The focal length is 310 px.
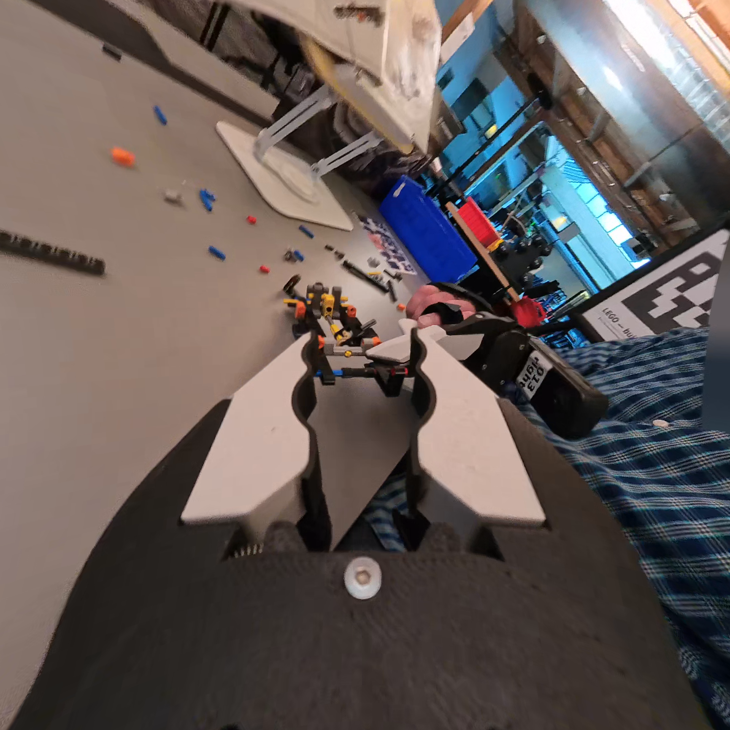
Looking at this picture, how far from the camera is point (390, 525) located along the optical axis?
0.300 m

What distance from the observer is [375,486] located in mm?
285

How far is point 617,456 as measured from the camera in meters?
0.266

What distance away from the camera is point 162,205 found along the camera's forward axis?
280mm

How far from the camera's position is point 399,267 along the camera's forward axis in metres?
0.693

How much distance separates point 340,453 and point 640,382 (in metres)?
0.335

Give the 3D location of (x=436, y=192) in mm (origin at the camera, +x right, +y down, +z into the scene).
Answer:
(902, -2174, 3854)

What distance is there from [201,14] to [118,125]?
3973mm

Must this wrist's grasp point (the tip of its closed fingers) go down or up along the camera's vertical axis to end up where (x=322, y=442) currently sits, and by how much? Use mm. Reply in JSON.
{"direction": "down", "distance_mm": 83}

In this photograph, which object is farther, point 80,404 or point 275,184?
point 275,184

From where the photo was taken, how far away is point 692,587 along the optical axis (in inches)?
7.56

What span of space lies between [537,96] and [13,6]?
4271 millimetres

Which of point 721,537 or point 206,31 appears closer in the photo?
point 721,537

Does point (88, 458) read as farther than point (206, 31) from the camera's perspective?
No

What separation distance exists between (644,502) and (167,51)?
2.551ft

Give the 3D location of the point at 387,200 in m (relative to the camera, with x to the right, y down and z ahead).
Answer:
(0.058, -0.430, 0.800)

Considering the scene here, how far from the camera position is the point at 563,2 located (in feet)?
10.867

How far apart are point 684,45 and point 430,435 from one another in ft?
15.173

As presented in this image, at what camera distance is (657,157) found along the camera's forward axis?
3.285 meters

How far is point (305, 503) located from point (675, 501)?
0.944 ft

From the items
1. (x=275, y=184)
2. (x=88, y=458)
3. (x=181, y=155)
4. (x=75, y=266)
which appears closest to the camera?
(x=88, y=458)

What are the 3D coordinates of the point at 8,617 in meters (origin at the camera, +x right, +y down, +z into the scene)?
(-0.133, 0.094, 0.115)

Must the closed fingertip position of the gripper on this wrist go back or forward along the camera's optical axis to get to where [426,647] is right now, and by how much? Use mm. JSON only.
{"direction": "back", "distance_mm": 110}

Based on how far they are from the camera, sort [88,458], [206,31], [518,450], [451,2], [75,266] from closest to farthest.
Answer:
[518,450] < [88,458] < [75,266] < [206,31] < [451,2]

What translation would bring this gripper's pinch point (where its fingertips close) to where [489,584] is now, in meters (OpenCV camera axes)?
(0.020, 0.050, -0.103)

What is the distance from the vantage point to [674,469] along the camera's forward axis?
0.787ft

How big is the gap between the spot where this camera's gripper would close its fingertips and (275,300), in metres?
0.202
